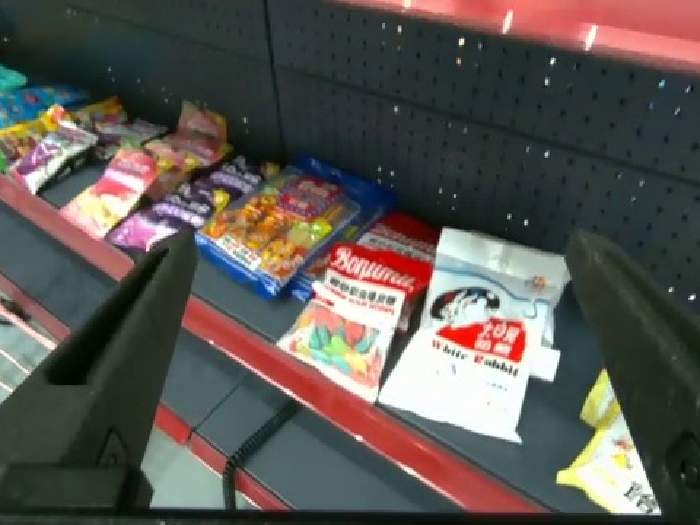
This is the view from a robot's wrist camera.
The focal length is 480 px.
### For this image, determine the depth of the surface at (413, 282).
Looks like 54.4 centimetres.

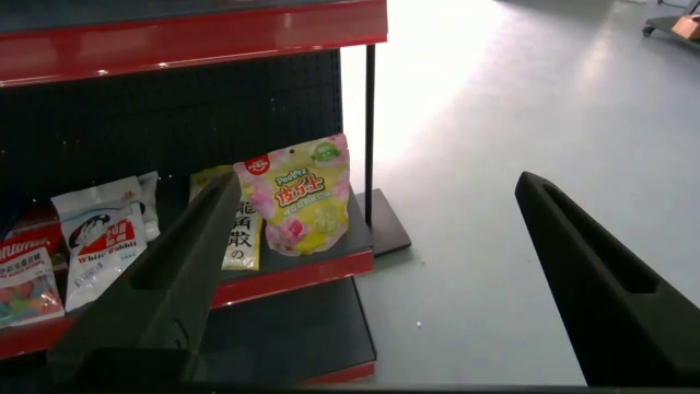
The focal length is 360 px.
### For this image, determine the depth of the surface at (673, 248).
Looks like 141.5 centimetres.

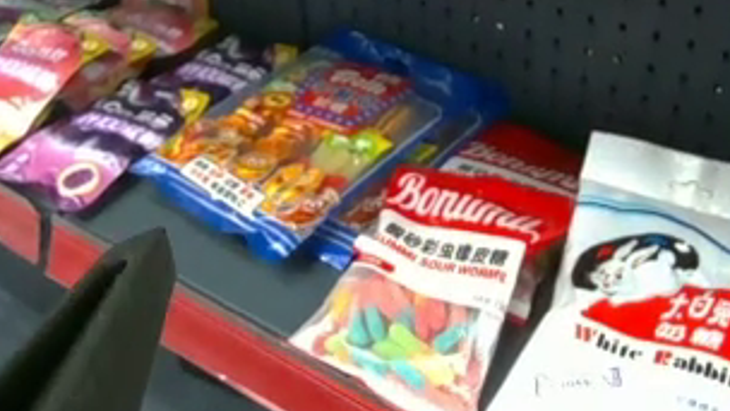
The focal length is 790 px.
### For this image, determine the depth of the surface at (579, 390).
Looks like 41.6 centimetres.

